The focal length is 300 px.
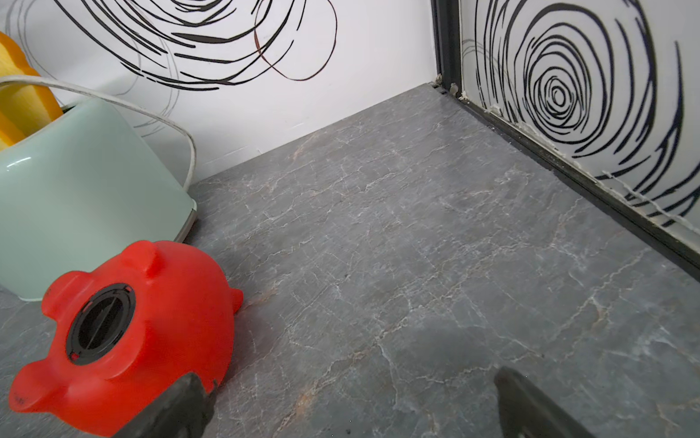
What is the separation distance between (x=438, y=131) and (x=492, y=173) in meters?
0.103

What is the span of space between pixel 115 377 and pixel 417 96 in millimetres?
445

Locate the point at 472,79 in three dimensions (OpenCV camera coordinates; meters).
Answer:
(0.193, -0.205, 0.468)

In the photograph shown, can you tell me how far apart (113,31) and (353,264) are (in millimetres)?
433

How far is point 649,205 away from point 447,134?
0.194 meters

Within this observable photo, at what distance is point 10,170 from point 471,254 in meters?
0.362

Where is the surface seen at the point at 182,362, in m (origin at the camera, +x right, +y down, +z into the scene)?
(-0.098, 0.078, 0.175)

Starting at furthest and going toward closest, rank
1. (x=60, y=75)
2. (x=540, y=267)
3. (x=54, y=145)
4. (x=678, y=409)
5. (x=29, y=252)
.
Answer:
(x=60, y=75), (x=29, y=252), (x=54, y=145), (x=540, y=267), (x=678, y=409)

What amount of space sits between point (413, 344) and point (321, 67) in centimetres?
40.3

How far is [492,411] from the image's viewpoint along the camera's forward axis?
169 millimetres

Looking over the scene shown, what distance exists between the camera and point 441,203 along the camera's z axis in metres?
0.287

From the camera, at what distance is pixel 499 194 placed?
273 mm

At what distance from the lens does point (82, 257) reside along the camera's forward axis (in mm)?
274

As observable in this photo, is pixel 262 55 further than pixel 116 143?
Yes

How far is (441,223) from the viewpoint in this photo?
0.270 metres

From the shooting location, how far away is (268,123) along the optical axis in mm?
492

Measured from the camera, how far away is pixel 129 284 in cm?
18.4

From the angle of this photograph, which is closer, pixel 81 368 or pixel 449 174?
pixel 81 368

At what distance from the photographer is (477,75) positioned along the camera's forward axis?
0.450 metres

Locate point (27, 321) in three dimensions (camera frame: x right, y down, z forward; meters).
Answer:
(-0.395, 0.117, 0.366)

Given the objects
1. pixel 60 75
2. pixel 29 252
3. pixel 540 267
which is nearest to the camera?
pixel 540 267

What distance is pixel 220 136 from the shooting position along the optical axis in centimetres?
49.0

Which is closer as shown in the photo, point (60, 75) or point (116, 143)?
point (116, 143)
